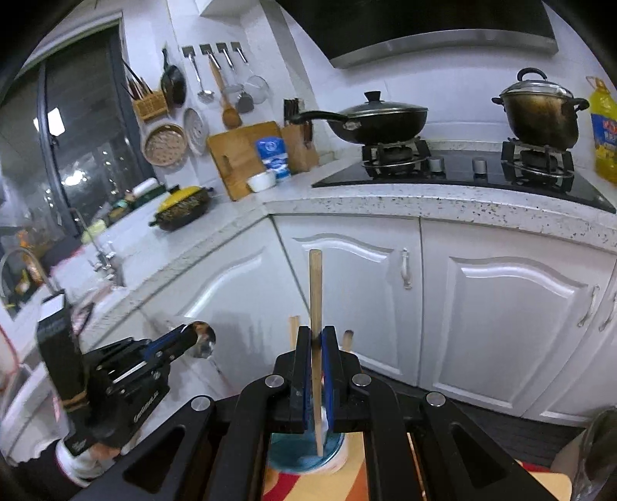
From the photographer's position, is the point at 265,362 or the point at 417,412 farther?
the point at 265,362

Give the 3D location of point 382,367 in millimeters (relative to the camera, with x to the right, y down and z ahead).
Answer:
(269, 351, 812)

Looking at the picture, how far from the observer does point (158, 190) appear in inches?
35.15

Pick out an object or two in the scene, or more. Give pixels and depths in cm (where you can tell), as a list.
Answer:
- teal-lined white cup (305, 459): 21.9 cm
- single pale wooden chopstick (315, 293)
- black lidded frying pan (382, 120): 49.2 cm
- speckled stone countertop (424, 200): 36.0 cm

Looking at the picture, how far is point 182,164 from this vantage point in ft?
3.042

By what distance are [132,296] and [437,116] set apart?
3.637ft

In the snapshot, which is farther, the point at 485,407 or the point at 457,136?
the point at 457,136

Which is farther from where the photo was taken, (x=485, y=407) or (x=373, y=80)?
(x=373, y=80)

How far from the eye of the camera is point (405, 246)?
469 millimetres

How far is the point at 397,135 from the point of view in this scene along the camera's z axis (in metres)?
0.540

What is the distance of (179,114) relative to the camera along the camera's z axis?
2.516 ft

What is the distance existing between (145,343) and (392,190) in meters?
0.469

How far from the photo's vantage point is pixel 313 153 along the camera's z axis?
3.034 ft

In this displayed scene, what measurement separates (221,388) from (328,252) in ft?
1.814

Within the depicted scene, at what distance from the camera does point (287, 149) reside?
88.5 cm

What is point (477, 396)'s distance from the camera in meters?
0.557

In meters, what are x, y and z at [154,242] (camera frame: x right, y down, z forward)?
(-0.635, -0.128, 0.812)

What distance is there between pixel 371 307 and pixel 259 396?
628mm
